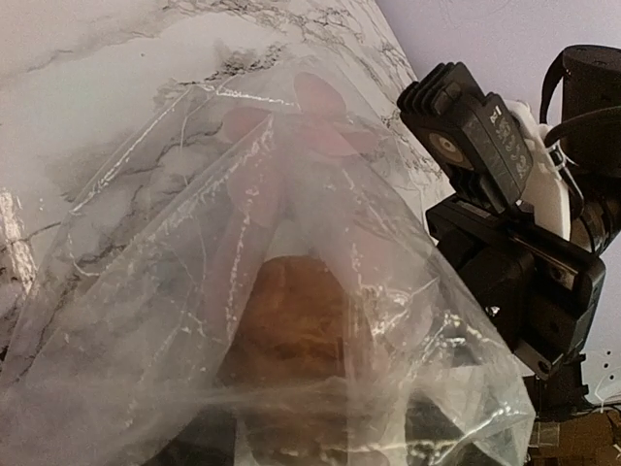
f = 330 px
What's the distance to the point at (x=396, y=46) from the camera position?
Options: 46.2 centimeters | 67.8 centimeters
46.2 centimeters
How far does the point at (x=396, y=46) sit from the point at (x=194, y=40)?
Options: 42.3 centimeters | 66.8 centimeters
42.3 centimeters
Along the viewing direction, how far away is the point at (x=147, y=15)?
Options: 12.8 centimeters | 21.0 centimeters
12.8 centimeters
The point at (x=459, y=294) or the point at (x=247, y=134): which one is farther away from the camera?
Options: the point at (x=459, y=294) | the point at (x=247, y=134)
the point at (x=247, y=134)
Is it the case that the point at (x=194, y=40) lies farther from the camera than the point at (x=172, y=192)?
Options: No | Yes
Yes
